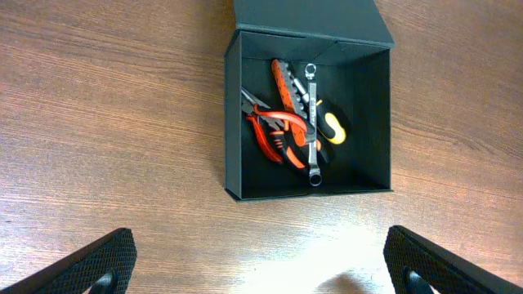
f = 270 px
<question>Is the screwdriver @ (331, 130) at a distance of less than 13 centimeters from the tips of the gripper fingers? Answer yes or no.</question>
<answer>No.</answer>
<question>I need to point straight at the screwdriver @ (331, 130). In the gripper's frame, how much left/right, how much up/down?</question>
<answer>Right by 9.5 centimeters, down by 6.7 centimeters.</answer>
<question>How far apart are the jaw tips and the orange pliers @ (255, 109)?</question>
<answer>25.9 centimeters.</answer>
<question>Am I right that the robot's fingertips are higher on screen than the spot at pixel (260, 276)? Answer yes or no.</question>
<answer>Yes.</answer>
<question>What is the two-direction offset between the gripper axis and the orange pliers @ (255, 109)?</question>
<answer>Left by 0.9 centimeters, down by 3.3 centimeters.</answer>
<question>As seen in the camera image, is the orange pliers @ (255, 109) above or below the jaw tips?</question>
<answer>Above.</answer>
